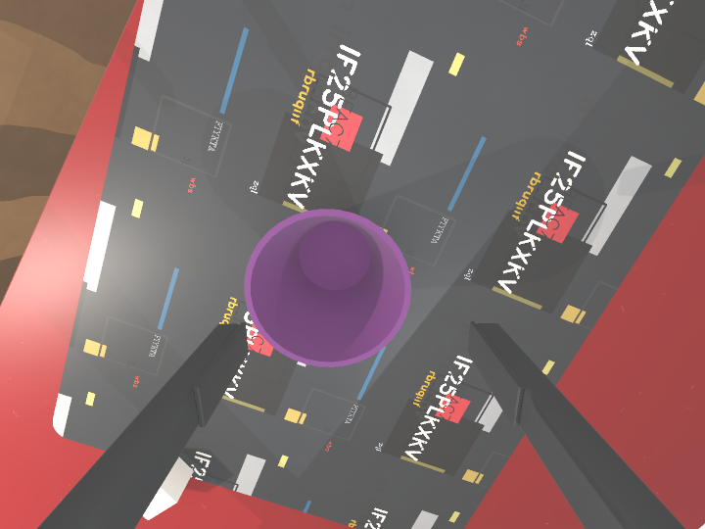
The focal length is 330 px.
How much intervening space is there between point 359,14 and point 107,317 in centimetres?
26.8

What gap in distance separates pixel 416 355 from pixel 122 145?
9.81 inches

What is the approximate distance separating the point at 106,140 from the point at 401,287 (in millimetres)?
211

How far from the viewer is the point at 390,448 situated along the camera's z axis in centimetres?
27.8

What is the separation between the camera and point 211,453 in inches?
10.95

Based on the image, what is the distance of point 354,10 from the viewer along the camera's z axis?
0.198 m

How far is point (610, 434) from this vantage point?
27.6 centimetres

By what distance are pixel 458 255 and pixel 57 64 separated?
704 mm

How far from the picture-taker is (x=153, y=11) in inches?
7.79

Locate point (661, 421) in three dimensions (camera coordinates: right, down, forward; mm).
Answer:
(253, 128, 274)

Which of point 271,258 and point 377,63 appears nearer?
point 271,258

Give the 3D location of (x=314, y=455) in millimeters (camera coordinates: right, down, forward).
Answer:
(-31, 159, 279)

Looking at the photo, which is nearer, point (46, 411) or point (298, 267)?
point (298, 267)

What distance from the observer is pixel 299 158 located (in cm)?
21.9

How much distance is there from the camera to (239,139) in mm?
216

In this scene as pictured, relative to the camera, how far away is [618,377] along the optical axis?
0.863ft

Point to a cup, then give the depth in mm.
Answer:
(327, 288), 238 mm

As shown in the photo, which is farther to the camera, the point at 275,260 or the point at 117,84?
the point at 117,84
